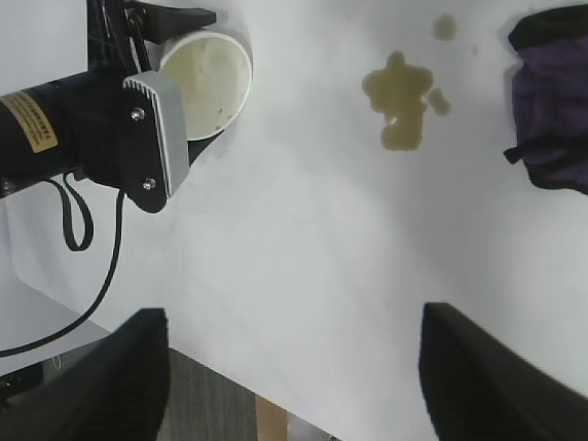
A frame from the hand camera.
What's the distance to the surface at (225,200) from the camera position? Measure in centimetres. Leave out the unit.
46.4
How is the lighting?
The white surface is brightly and fairly evenly lit.
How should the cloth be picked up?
Pinch a fold and lift
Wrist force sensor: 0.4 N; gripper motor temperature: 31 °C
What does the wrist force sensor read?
0.4 N
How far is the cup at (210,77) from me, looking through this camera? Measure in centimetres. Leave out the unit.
41.4
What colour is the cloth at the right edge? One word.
Purple
